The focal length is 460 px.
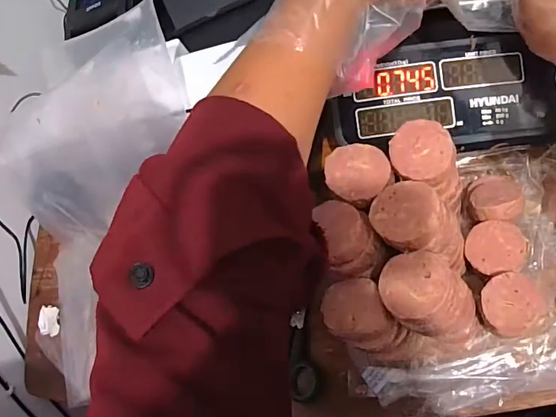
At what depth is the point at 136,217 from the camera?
202 mm

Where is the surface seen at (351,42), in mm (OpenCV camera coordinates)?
(38, -96, 251)

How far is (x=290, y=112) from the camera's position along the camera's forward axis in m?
0.23

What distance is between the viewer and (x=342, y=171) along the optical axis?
297 millimetres

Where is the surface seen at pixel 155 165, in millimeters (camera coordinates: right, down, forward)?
(-62, -20, 220)

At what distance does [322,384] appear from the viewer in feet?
1.18

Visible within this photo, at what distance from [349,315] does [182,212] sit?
0.14 m

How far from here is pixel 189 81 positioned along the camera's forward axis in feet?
1.14

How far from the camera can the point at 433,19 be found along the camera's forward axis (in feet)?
1.18

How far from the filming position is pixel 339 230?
0.926 ft

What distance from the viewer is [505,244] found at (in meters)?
0.30

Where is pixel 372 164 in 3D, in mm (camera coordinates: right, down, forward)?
(63, -29, 296)

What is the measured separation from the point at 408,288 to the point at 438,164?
0.09m

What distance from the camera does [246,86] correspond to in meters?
0.22
